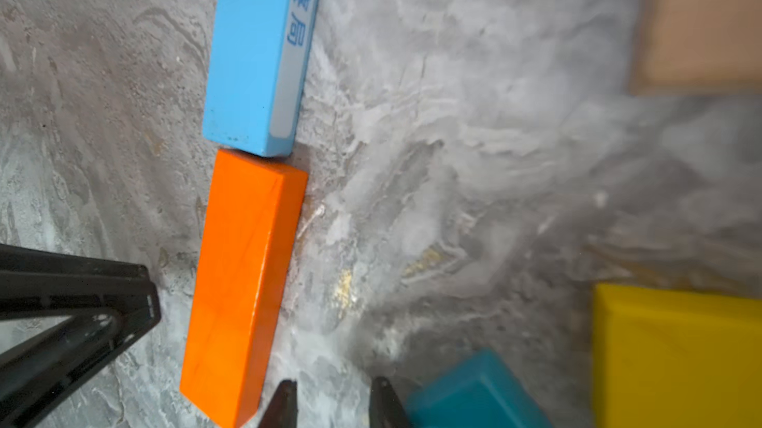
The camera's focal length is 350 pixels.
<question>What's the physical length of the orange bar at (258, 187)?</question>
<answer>about 8.8 cm</answer>
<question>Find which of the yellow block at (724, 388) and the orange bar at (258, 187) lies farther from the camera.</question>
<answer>the orange bar</answer>
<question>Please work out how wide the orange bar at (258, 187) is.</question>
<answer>about 3.0 cm</answer>
